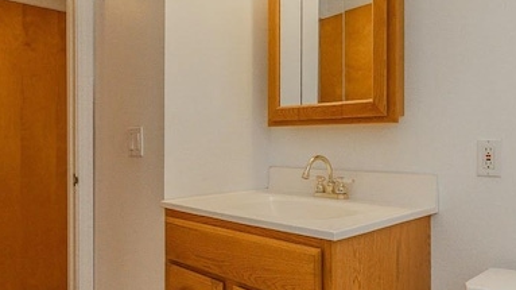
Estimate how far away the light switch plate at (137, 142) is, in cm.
173.3
